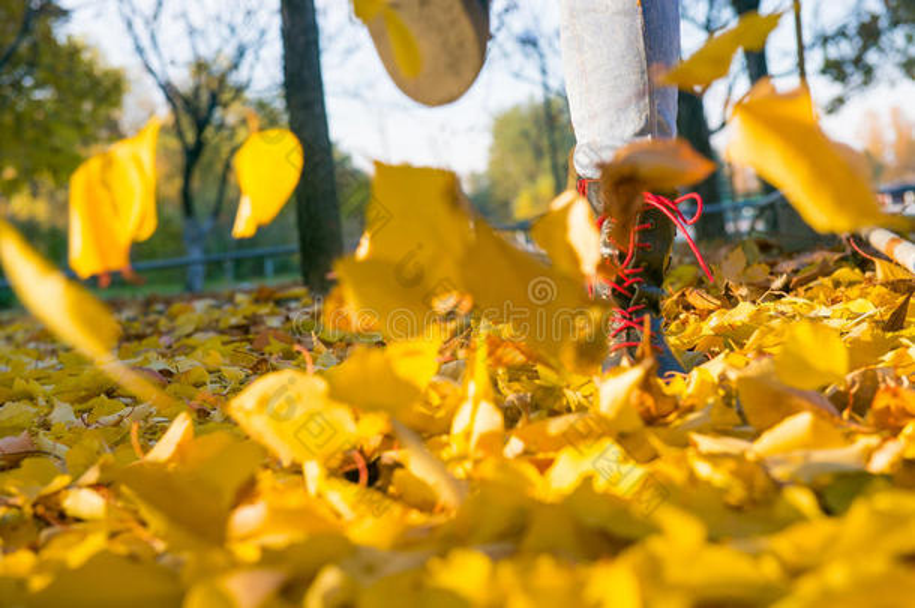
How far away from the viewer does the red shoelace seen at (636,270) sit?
Around 104.7 cm.

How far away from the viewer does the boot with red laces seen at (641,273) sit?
Around 107.0 cm.

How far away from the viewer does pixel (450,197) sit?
Around 77.6 cm.

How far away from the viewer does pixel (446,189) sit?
Around 77.8 cm.

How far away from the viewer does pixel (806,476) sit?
Around 74.5 cm.

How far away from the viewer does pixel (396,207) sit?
Around 79.0 cm.

